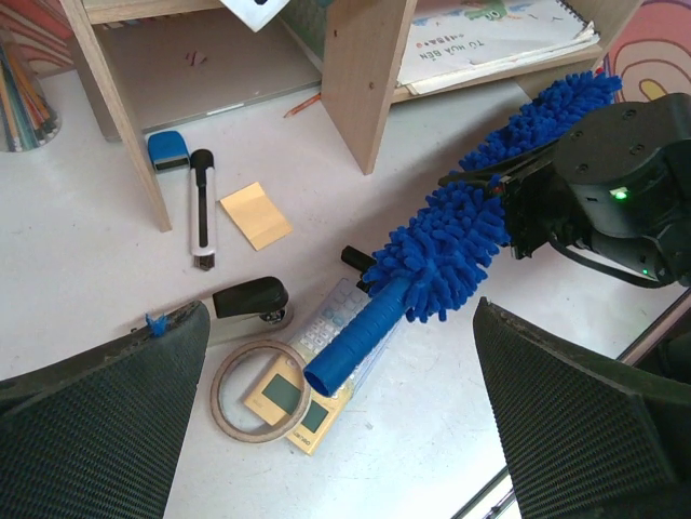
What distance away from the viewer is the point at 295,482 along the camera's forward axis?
1.192 ft

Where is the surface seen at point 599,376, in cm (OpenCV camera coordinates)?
(4.9, 2.3, 8.2)

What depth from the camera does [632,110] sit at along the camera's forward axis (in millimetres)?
231

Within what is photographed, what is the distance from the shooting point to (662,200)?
0.761ft

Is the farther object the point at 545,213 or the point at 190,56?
the point at 190,56

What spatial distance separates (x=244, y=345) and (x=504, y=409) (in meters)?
0.319

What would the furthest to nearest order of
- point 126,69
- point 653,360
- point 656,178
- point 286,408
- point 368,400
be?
point 126,69
point 653,360
point 368,400
point 286,408
point 656,178

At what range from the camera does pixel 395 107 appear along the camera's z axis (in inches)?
24.22

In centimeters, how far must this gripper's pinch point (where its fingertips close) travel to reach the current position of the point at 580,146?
18.7

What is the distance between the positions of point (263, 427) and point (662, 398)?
14.10 inches

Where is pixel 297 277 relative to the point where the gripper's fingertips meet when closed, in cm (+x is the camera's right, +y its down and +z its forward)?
(-5.1, 0.2, 31.2)

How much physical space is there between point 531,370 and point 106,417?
0.097m

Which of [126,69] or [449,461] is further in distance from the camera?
[126,69]

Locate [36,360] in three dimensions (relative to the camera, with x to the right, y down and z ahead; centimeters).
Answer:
(-28.5, 9.3, 38.6)

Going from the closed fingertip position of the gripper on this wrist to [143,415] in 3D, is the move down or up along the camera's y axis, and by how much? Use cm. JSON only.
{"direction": "down", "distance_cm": 2.0}

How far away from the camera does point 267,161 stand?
53.6cm

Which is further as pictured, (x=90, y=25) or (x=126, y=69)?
(x=126, y=69)

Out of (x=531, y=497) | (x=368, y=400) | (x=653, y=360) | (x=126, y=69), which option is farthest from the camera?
(x=126, y=69)

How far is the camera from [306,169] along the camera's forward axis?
53.7 centimetres

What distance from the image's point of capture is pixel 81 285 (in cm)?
42.7

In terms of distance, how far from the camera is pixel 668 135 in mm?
209

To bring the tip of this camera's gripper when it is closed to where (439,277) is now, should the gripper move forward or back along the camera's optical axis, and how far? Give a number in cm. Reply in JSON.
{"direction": "forward", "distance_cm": 15.7}

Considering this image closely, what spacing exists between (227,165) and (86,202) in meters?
0.162

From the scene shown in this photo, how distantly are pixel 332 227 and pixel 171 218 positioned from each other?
18.3 centimetres

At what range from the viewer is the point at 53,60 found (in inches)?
23.19

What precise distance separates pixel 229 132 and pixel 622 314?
20.88 inches

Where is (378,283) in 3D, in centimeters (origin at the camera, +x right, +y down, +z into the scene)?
(2.5, 1.9, 32.5)
